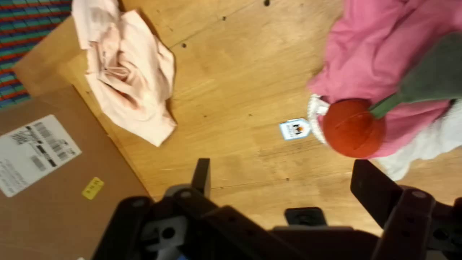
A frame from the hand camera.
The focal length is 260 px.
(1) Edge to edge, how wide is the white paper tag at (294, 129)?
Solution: 5.0 cm.
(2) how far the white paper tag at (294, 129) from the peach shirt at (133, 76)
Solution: 29.7 cm.
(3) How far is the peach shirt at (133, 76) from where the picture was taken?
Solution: 47.0 cm.
